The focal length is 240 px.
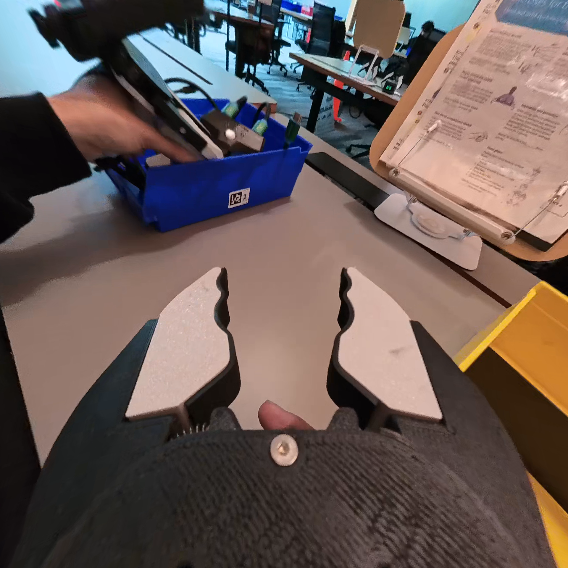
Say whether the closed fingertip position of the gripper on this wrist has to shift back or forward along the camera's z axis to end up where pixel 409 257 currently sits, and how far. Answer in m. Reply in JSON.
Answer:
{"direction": "forward", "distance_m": 0.300}

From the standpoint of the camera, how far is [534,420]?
22.2 cm

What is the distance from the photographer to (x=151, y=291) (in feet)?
0.933

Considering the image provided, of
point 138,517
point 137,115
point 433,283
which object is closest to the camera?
point 138,517

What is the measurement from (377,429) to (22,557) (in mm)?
74

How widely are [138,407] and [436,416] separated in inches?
2.99

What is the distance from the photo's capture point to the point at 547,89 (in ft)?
1.060

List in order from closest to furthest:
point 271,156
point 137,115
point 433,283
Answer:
point 137,115 → point 271,156 → point 433,283

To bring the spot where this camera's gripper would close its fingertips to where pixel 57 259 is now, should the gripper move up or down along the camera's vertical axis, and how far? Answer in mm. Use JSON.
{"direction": "up", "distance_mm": 21}

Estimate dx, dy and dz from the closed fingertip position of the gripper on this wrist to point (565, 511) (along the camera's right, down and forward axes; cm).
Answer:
(26.7, 22.4, 8.2)

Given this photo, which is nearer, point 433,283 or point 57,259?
point 57,259

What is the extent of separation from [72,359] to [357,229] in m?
0.454

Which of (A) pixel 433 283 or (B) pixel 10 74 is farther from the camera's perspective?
(B) pixel 10 74

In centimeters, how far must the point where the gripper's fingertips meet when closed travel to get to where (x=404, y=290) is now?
30.8

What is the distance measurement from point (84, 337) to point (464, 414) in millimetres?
300

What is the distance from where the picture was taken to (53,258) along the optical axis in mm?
284

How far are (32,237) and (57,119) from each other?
173 mm

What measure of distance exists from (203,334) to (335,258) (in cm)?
34.0

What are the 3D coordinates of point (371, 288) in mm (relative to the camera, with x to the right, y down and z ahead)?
(40, 2, 108)

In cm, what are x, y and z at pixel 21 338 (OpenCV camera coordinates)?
(-24.5, 5.1, 22.3)

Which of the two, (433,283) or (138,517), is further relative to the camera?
(433,283)

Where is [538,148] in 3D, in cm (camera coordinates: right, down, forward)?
(35.6, -18.9, 33.3)

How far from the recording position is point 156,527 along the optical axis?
0.131 feet

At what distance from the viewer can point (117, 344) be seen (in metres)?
0.239

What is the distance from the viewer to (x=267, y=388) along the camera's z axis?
24.3 cm

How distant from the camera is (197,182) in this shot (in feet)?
1.039

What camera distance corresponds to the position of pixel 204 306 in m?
0.096
